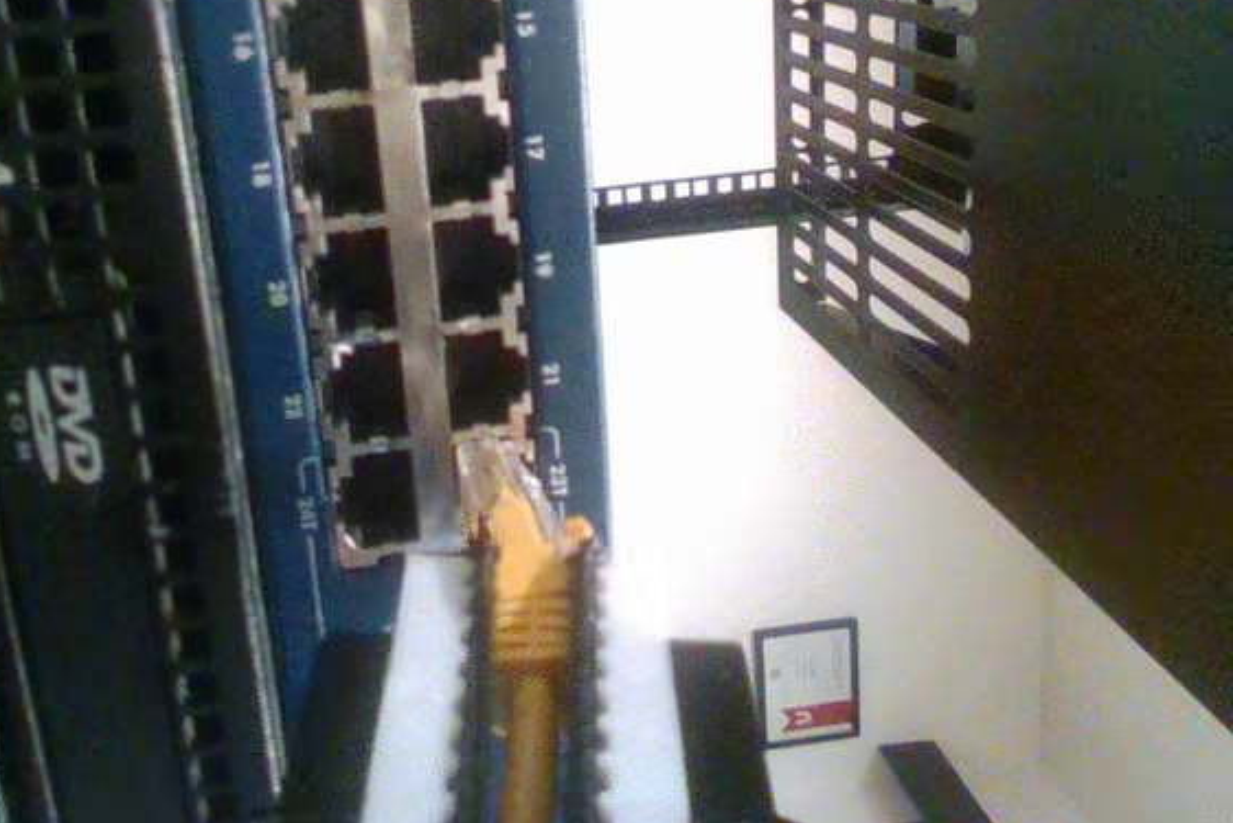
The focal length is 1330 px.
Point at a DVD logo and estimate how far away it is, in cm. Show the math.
Position in the image: (60, 400)
Endpoints: (52, 366), (73, 478)
Size in pixels = sqrt((73 - 52)^2 + (478 - 366)^2) = 114 px
Physical size: about 1.3 cm
Depth = focal length * physical size / size in pixels = 1330 * 1.3 / 114 = 15.2 cm
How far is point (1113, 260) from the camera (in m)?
0.325
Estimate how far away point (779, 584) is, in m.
2.897
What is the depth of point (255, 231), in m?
0.151
